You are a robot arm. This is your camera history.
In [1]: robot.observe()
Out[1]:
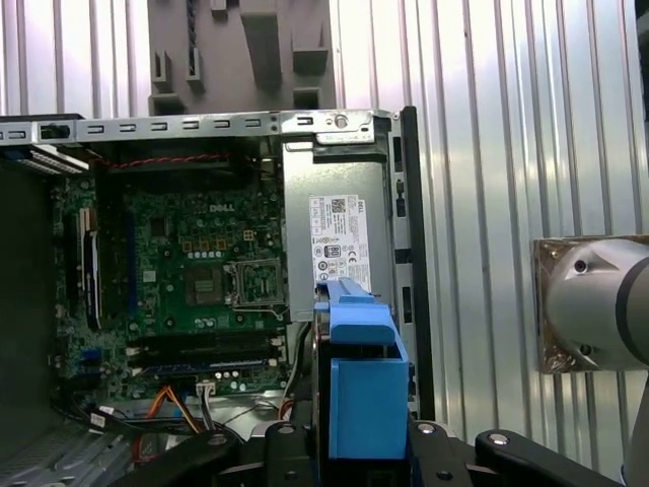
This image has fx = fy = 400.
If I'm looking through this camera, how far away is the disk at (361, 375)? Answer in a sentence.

The photo places the disk at (361, 375) at a depth of 10.7cm.

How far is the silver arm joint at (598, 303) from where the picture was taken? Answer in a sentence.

The silver arm joint at (598, 303) is at a depth of 40.2cm.

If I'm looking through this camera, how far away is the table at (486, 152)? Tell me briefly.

The scene depth at the table at (486, 152) is 48.1cm.

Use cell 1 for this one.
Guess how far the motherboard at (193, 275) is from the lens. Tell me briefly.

The motherboard at (193, 275) appears at a camera distance of 43.4cm.

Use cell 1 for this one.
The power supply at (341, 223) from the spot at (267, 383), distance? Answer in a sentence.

The direct distance between the power supply at (341, 223) and the spot at (267, 383) works out to 22.5cm.

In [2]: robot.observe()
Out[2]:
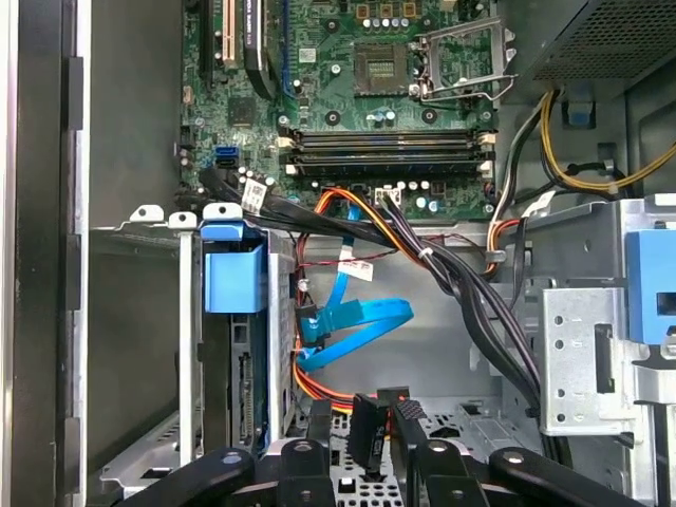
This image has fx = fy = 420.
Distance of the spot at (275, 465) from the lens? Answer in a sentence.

Relative to the camera, the spot at (275, 465) sits at a depth of 11.0cm.

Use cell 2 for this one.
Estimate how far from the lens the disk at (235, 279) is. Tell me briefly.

Measured from the camera, the disk at (235, 279) is 18.2cm away.

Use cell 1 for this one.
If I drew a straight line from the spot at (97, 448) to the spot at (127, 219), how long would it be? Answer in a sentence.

In the real scene, the spot at (97, 448) and the spot at (127, 219) are separated by 21.9cm, point to point.

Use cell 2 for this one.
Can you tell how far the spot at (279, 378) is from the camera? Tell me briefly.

Measured from the camera, the spot at (279, 378) is 20.3cm away.

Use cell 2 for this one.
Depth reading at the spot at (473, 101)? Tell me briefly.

The spot at (473, 101) lies at roughly 32.0cm from the camera.

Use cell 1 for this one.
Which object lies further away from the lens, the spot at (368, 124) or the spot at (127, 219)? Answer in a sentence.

Comparing the spot at (368, 124) with the spot at (127, 219), the object at greater depth is the spot at (127, 219).

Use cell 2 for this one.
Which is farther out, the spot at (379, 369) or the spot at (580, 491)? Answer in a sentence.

Comparing the spot at (580, 491) and the spot at (379, 369), the more distant object is the spot at (379, 369).

